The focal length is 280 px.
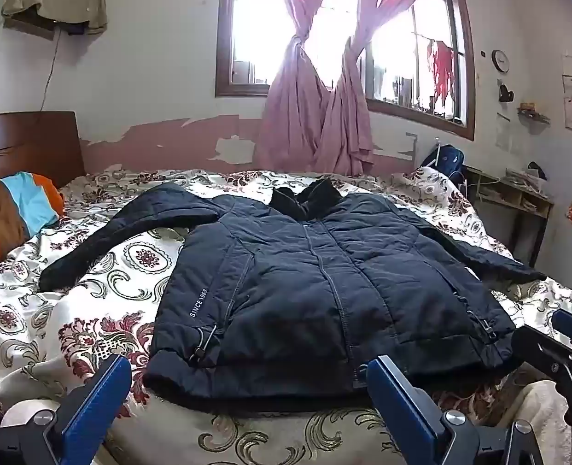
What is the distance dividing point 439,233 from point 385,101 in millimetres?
1249

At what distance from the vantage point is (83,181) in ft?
3.900

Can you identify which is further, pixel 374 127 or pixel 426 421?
pixel 374 127

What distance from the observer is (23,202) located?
650mm

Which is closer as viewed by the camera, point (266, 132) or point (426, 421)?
point (426, 421)

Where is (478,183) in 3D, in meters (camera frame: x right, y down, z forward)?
(1.169, -0.340, 1.421)

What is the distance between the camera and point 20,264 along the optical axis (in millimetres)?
466

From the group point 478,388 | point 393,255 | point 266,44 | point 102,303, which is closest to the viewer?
point 478,388

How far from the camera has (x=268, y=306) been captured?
33.5 centimetres

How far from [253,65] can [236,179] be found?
834 millimetres

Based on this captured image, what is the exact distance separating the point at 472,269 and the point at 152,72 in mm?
1838

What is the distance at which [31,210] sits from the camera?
0.669 metres

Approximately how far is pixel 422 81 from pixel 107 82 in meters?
2.032

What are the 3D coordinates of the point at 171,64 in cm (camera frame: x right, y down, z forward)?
(-64.1, -105.2, 141.3)

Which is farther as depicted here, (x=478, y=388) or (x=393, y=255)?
(x=393, y=255)

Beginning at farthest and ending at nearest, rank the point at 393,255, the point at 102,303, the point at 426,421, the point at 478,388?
the point at 393,255
the point at 102,303
the point at 478,388
the point at 426,421

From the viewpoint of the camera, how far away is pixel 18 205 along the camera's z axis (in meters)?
0.622

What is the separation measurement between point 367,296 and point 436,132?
1.735 meters

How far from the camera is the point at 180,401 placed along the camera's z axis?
0.792 feet

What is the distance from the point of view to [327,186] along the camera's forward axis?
79.6 centimetres

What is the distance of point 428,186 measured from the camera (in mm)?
1384

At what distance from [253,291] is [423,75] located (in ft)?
6.457

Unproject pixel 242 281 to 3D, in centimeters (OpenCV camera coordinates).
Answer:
(-6.6, 7.3, 41.8)
